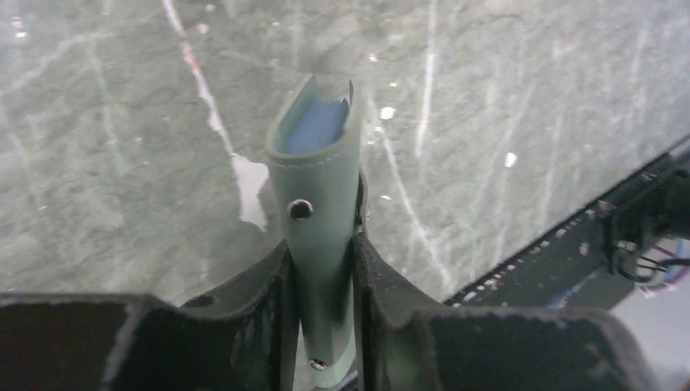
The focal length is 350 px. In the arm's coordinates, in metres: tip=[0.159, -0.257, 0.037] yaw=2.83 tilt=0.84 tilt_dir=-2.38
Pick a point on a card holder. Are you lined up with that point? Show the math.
Card holder: pixel (313, 196)
Spot straight below the gripper: (300, 221)
Gap right in the image ≈ -0.028 m (measured in the arm's xy plane; from this camera angle, the point appears right of the landing spot)
Gap up in the image ≈ 0.028 m
Image right, in the arm's axes = (cos(yaw), sin(yaw)) = (cos(2.83), sin(2.83)) = (-0.952, 0.307)
Image up, in the arm's axes = (-sin(yaw), cos(yaw)) = (-0.307, -0.952)
Move = gap right * image right + gap up * image up = -0.028 * (-0.952, 0.307) + 0.028 * (-0.307, -0.952) = (0.018, -0.035) m
Goal = tip + move = (0.159, -0.257) + (0.018, -0.035) = (0.177, -0.292) m
Distance to move = sqrt(0.018^2 + (-0.035)^2) = 0.039 m
Lined up (within 0.02 m)? 0.039 >= 0.02, so no
